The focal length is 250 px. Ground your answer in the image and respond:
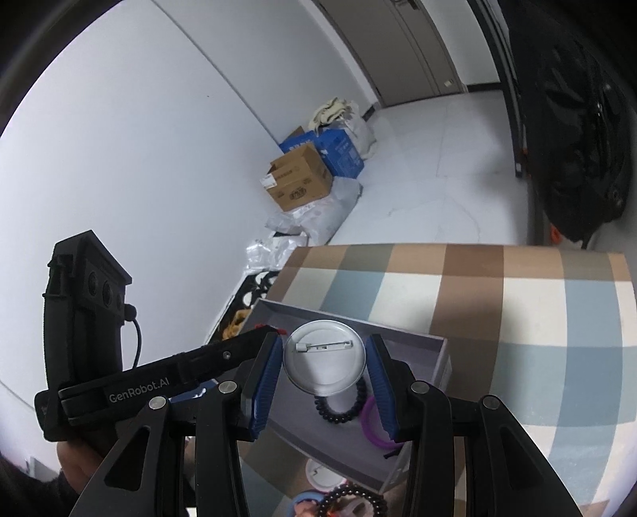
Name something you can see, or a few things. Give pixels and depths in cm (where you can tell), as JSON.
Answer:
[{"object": "round white pin-back badge", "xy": [323, 356], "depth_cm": 12.3}, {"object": "black beaded bracelet", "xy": [342, 409]}, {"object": "purple plastic bangle", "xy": [372, 423]}]

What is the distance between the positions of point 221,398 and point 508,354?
0.190 m

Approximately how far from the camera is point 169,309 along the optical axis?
33.36 inches

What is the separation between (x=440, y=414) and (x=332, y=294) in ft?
0.728

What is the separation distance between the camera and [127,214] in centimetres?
68.0

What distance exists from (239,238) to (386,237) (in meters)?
0.651

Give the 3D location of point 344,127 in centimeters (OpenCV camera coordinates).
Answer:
(10.9, -82.8, 117.8)

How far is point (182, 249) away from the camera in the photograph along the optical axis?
2.870 feet

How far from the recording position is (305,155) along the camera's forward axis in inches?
37.68

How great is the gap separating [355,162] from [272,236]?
612 millimetres

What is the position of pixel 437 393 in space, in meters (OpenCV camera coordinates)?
(0.038, 0.040, 0.070)

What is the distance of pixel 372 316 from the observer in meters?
0.235

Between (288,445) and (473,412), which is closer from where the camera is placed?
(473,412)

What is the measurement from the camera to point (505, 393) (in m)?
0.127

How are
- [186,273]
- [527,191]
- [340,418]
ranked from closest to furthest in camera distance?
1. [340,418]
2. [527,191]
3. [186,273]

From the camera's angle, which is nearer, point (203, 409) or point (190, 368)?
point (203, 409)

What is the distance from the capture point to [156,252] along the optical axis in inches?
31.23

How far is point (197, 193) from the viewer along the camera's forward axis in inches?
35.19
